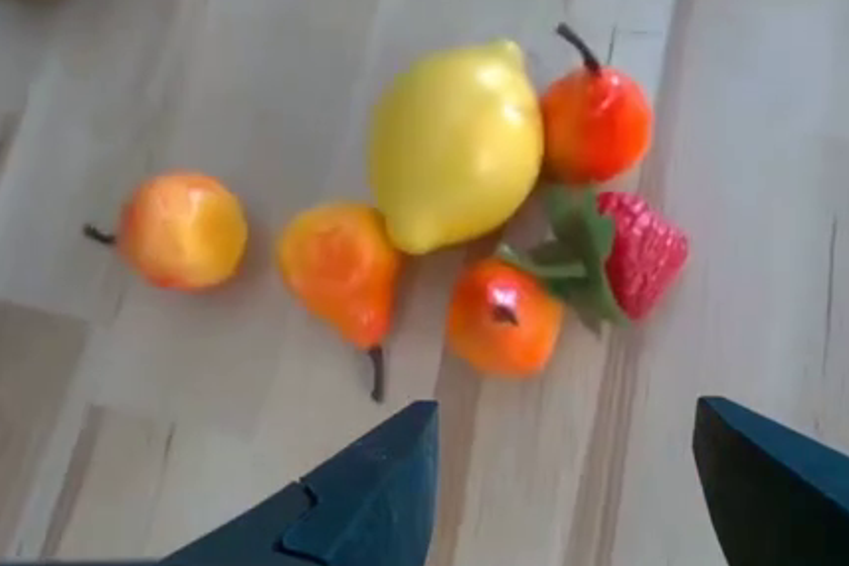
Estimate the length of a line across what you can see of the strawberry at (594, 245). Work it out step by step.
Actual span ~ 3.6 cm
Edges: (546, 208), (658, 296)
Apparent span = sqrt((658 - 546)**2 + (296 - 208)**2) = 142 px
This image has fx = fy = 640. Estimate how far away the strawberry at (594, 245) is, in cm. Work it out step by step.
Depth = focal length * actual span / apparent span = 640 * 3.6 / 142 = 16.2 cm
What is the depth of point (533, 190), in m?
0.177
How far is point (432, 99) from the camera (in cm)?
15.0
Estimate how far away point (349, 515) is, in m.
0.065
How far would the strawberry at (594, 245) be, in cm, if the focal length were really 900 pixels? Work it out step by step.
Depth = focal length * actual span / apparent span = 900 * 3.6 / 142 = 22.8 cm
